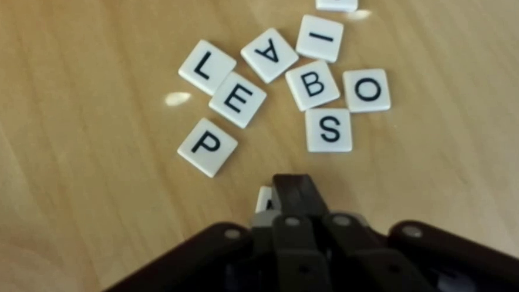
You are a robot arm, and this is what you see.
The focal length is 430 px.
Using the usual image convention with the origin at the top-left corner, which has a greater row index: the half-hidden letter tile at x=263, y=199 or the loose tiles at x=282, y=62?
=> The half-hidden letter tile.
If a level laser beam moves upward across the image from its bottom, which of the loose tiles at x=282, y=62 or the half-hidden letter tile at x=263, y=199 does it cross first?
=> The half-hidden letter tile.
